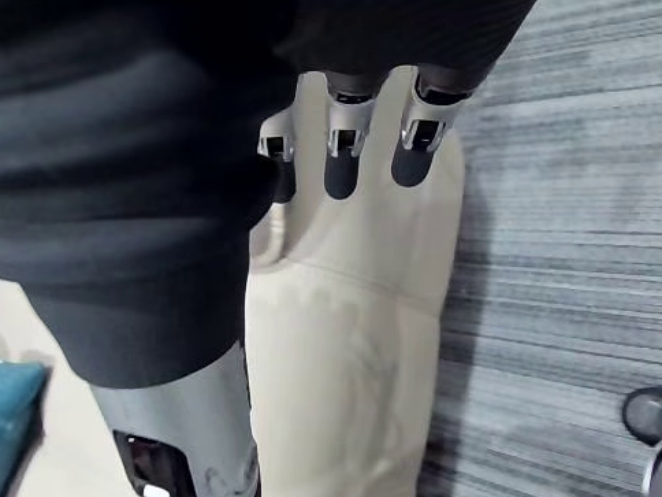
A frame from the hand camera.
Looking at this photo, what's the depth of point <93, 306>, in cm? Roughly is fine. Point <93, 306> is at a depth of 6 cm.
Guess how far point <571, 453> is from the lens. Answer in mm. The range from the camera to point <571, 453> is 546 mm.
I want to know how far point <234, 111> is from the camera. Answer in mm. Relative to the camera, point <234, 111> sits at a depth of 52 mm.
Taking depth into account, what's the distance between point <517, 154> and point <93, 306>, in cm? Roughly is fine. distance from point <517, 154> to point <93, 306> is roughly 68 cm
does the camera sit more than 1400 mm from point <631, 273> no
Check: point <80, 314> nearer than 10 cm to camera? yes
